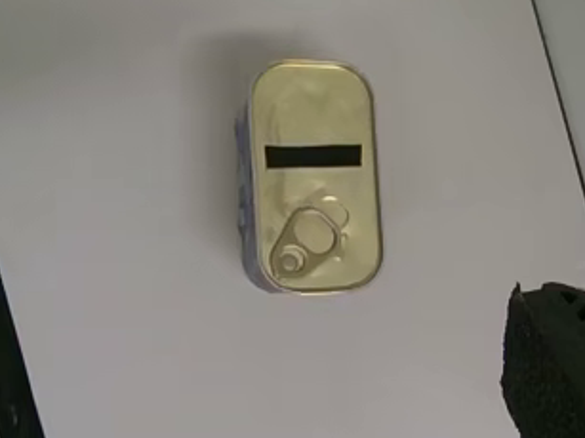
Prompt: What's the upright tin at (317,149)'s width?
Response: It's about 0.059m across.

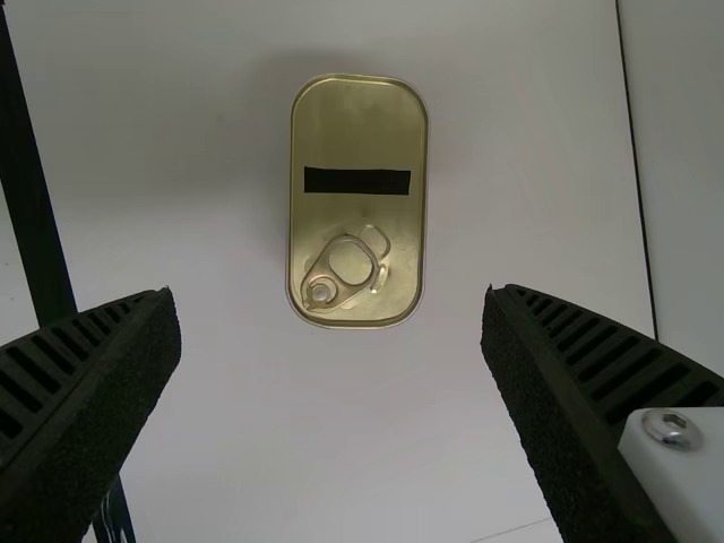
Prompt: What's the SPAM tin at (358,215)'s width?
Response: It's about 0.055m across.

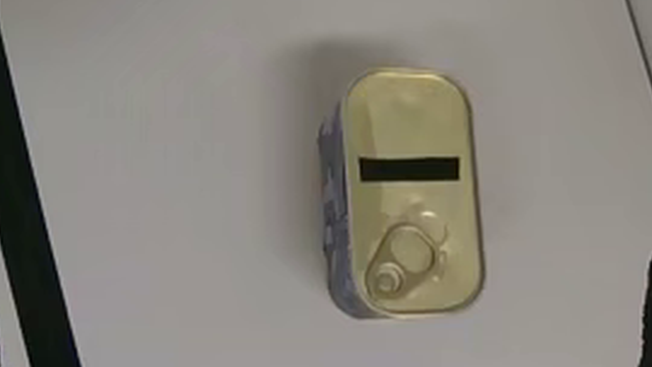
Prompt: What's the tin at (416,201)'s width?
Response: It's about 0.064m across.

